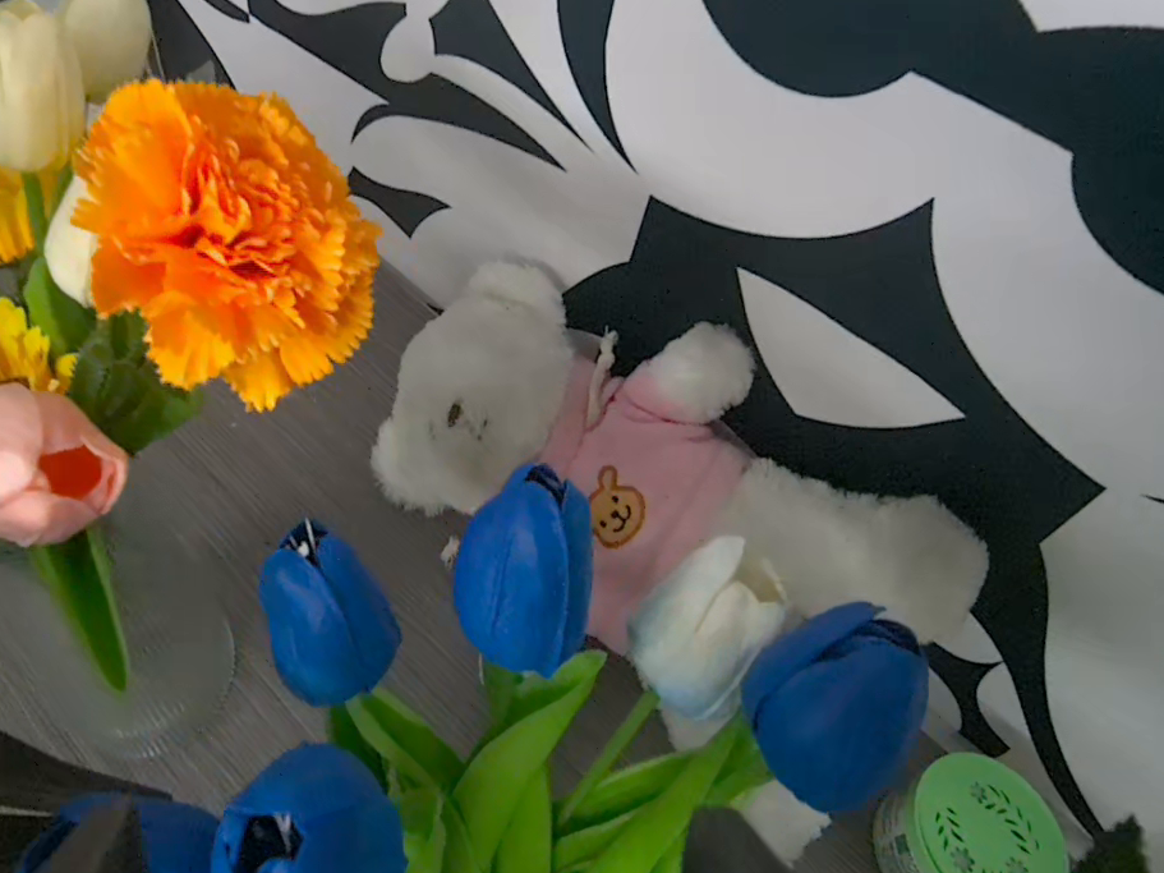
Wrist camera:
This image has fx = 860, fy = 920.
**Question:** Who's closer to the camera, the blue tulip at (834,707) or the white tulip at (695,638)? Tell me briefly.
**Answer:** The blue tulip.

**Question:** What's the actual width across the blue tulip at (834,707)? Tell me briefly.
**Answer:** Roughly 3.9 centimeters.

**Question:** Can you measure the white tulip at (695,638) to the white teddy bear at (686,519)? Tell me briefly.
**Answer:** I get 22.9 centimeters.

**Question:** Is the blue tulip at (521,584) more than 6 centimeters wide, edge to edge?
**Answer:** nope

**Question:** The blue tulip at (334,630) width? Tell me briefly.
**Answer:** 3.0 centimeters or so.

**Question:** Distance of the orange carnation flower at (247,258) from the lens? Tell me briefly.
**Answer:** Roughly 18.9 centimeters from the viewpoint.

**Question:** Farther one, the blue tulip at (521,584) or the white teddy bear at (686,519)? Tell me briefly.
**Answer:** It's the white teddy bear.

